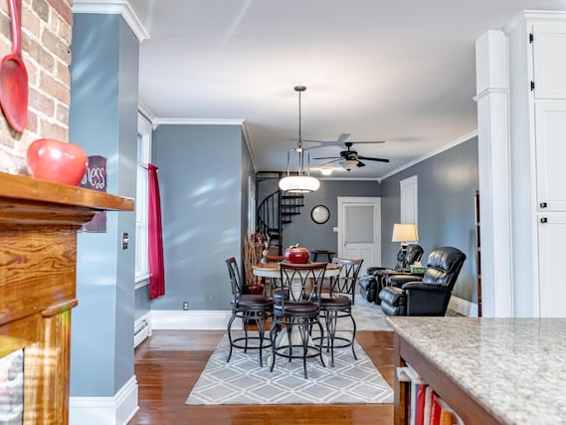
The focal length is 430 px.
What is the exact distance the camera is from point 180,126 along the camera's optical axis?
5453mm

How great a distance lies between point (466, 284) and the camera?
6359mm

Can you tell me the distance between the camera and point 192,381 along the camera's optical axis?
137 inches

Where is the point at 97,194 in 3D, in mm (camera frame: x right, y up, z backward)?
(-547, 53, -1263)

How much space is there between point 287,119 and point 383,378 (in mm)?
3289

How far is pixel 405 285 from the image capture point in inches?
213

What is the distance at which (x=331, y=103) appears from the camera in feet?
15.6

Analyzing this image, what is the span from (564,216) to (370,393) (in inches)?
72.2

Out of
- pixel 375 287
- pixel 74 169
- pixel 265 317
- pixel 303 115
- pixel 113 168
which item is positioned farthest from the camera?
pixel 375 287

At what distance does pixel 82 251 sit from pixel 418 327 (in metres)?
2.09

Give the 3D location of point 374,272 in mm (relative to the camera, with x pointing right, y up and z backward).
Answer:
(1642, -1071, -7635)

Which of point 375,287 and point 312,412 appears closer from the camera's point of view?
point 312,412

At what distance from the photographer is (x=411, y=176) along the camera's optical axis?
8.84 metres

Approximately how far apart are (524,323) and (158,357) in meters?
3.41

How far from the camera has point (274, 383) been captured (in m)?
3.42

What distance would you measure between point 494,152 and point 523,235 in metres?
0.60

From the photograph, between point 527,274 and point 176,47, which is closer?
point 527,274

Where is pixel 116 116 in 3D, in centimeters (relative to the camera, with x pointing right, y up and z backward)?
(-105, 60, -270)

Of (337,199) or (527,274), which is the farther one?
(337,199)

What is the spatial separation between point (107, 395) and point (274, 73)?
287cm

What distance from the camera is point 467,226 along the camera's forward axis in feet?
20.8

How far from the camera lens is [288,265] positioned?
12.3 ft

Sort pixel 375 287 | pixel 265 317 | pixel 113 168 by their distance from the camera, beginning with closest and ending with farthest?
pixel 113 168
pixel 265 317
pixel 375 287
